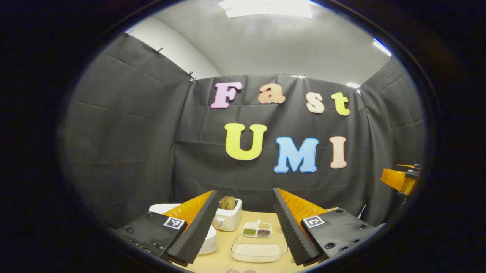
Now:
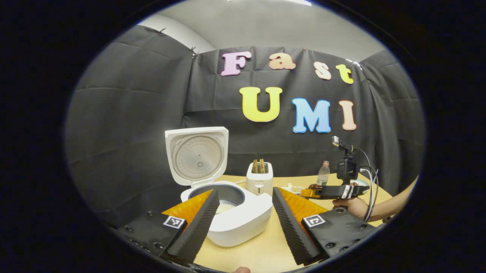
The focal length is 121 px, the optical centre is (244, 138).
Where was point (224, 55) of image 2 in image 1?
[216, 85]
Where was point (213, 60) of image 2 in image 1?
[206, 89]
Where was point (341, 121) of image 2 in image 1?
[329, 159]
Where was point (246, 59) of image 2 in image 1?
[237, 91]
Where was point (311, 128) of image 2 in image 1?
[293, 168]
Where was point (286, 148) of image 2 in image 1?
[265, 187]
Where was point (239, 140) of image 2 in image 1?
[219, 175]
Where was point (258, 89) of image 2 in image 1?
[242, 126]
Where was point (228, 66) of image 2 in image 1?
[218, 98]
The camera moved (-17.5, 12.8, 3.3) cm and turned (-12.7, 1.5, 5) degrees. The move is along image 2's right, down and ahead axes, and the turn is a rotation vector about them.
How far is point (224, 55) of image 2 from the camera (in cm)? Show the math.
In image 1: (216, 85)
Lens distortion: too large to triangulate
Depth by eye ≈ 95.4 cm
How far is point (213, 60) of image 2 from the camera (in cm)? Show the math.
In image 1: (206, 89)
Lens distortion: too large to triangulate
Depth by eye ≈ 98.3 cm
